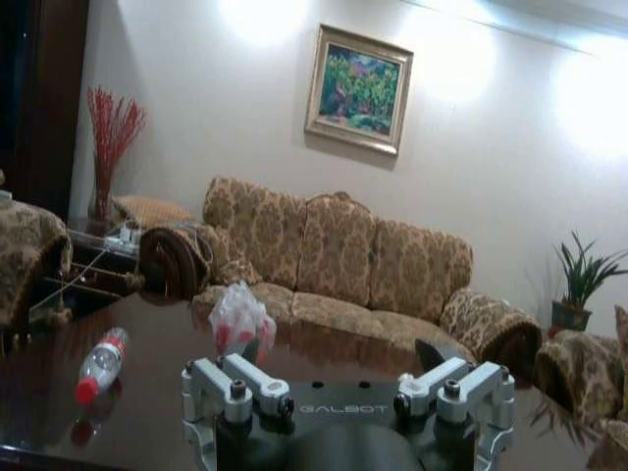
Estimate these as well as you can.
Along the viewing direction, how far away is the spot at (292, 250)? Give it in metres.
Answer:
The spot at (292, 250) sits about 2.289 m away.
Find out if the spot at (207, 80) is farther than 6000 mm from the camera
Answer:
No
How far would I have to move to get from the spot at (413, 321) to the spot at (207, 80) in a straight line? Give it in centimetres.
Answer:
Close to 206.6 cm.
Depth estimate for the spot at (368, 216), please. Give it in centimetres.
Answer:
The spot at (368, 216) sits about 238.8 cm away.
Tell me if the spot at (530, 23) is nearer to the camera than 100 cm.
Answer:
No
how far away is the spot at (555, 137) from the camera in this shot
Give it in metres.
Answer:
About 2.632 m.
